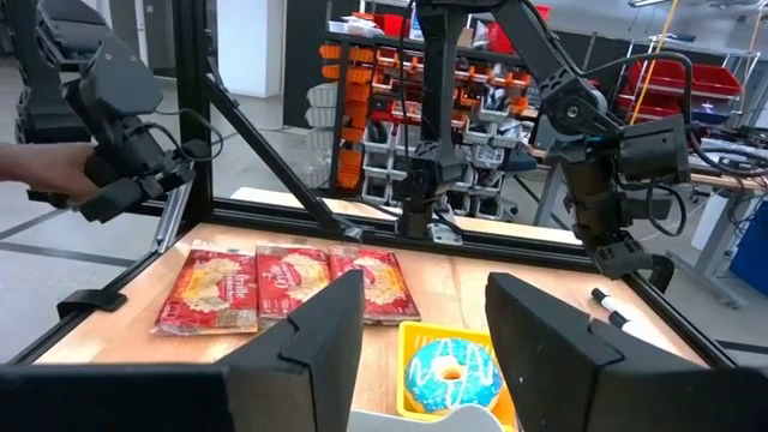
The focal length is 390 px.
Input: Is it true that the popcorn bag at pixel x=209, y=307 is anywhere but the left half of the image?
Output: no
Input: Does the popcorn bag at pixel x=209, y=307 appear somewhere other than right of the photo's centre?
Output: yes
